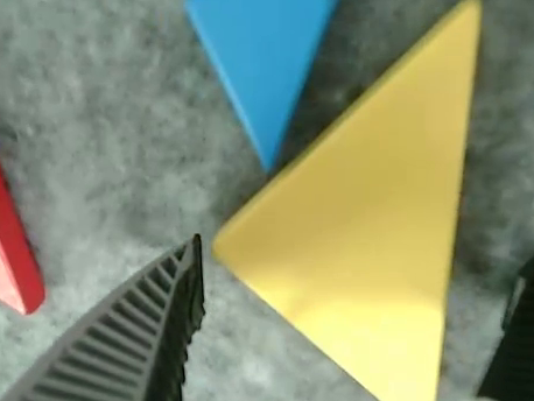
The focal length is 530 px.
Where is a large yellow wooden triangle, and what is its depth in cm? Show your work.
Pixel: (386, 170)
Endpoints: (255, 194), (457, 218)
Apparent span = sqrt((457 - 255)**2 + (218 - 194)**2) = 203 px
Actual span ~ 3.7 cm
Distance from the camera = focal length * actual span / apparent span = 530 * 3.7 / 203 = 9.7 cm
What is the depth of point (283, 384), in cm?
12.7
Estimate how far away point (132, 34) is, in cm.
9.9
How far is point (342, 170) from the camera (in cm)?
9.6
